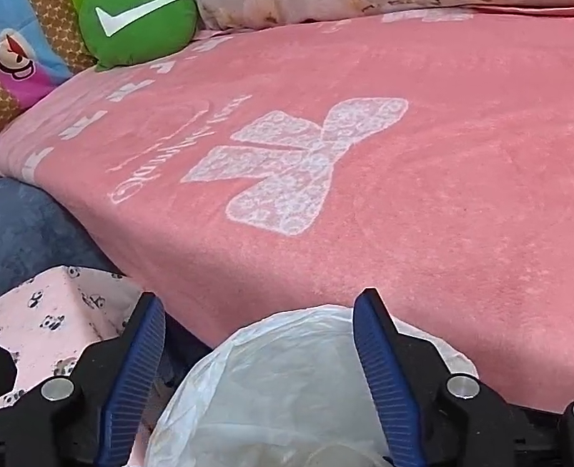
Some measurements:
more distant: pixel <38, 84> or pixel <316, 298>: pixel <38, 84>
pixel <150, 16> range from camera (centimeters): 109.7
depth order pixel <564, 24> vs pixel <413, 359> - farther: pixel <564, 24>
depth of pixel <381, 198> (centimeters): 42.7
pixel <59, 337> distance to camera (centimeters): 45.3
